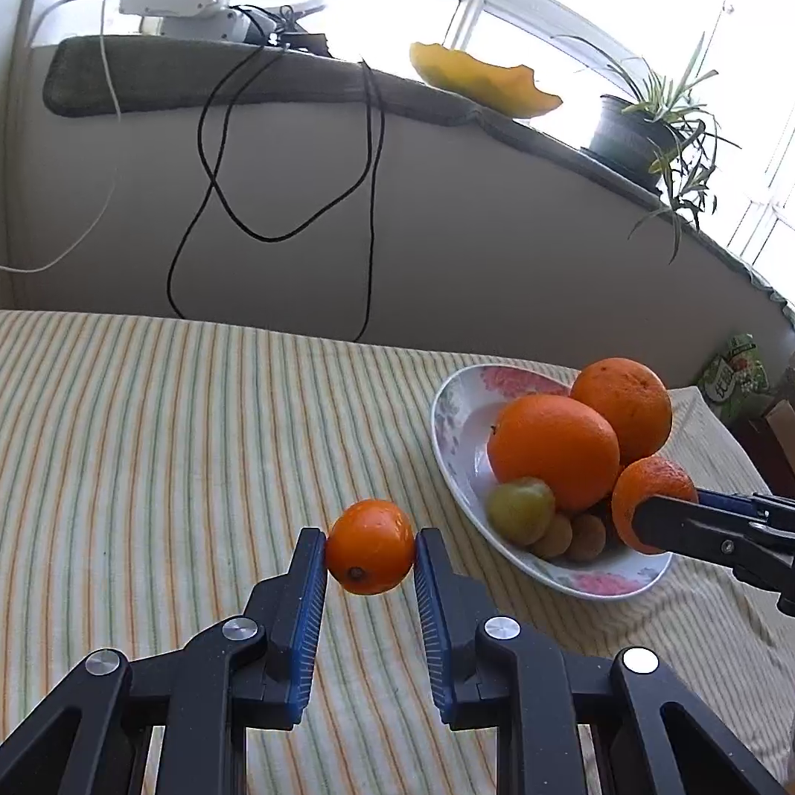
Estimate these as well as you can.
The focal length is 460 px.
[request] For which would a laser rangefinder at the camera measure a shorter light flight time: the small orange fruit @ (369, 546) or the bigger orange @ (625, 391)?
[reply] the small orange fruit
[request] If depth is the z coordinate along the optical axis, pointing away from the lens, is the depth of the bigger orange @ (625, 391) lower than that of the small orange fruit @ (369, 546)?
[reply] no
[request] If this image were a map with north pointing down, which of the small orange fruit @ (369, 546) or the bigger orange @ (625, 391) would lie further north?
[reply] the small orange fruit
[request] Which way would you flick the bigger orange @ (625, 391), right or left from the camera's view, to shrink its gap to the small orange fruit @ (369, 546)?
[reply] left
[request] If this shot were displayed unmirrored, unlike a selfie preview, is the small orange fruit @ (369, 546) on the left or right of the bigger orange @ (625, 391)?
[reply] left
